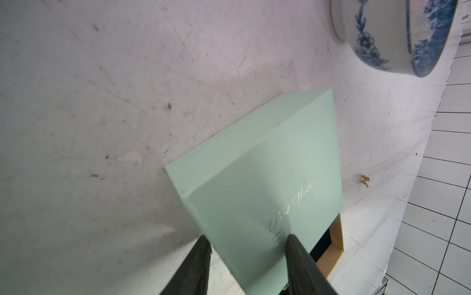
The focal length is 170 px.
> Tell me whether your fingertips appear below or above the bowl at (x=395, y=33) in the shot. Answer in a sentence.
The fingertips appear below the bowl at (x=395, y=33) in the shot.
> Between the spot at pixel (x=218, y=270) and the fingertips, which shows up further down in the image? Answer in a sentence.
In the image, the spot at pixel (x=218, y=270) appears further down.
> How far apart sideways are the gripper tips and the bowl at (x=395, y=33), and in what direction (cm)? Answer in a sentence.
To line the gripper up with the bowl at (x=395, y=33), it needs to move 8.5 cm to the right.
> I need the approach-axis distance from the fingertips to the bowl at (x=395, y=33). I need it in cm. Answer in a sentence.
Counting only the direction the gripper points, the bowl at (x=395, y=33) is ahead of the jaw tips by 4.4 cm.
